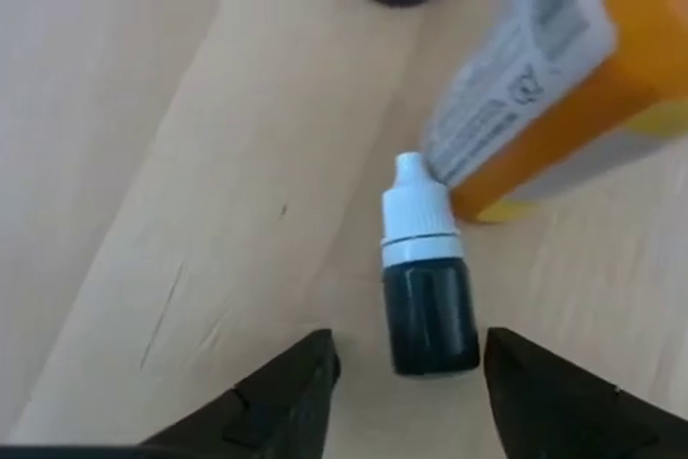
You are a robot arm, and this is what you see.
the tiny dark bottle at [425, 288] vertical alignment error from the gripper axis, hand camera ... 2.1 cm up
